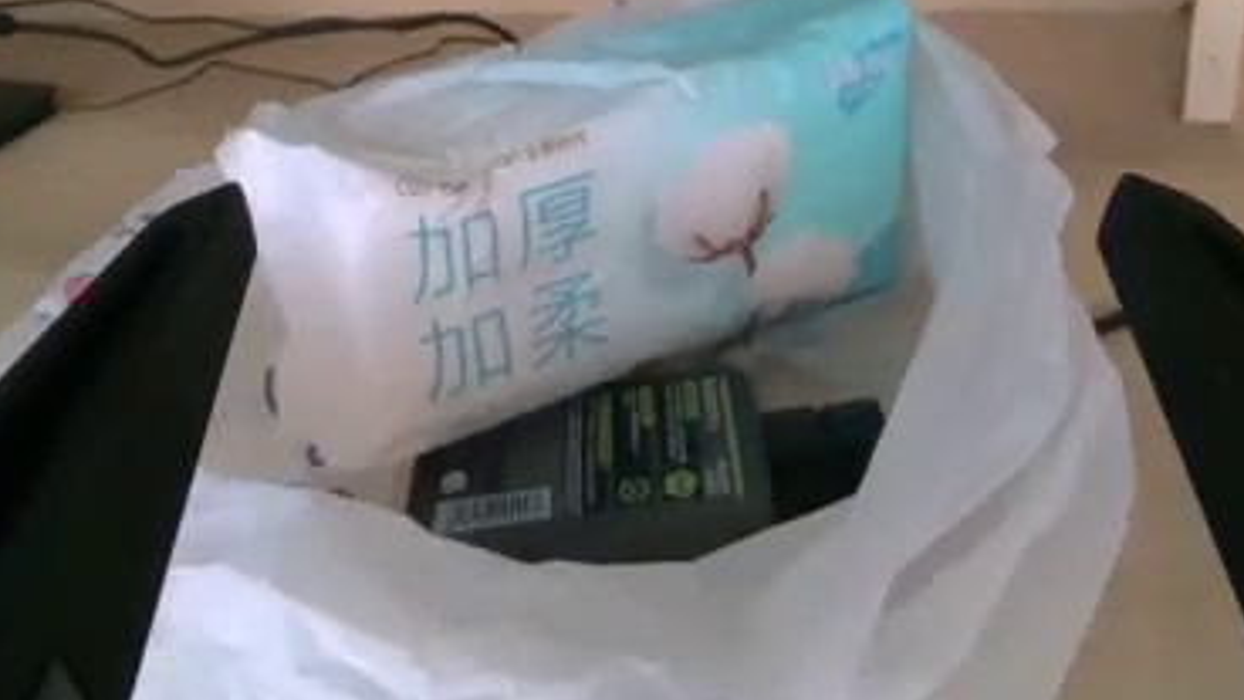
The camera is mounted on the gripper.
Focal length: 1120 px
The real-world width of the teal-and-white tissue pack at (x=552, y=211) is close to 94 mm.
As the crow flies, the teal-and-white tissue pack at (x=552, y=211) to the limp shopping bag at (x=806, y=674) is 140 mm.
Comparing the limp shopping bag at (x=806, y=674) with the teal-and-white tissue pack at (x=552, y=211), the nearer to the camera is the limp shopping bag.
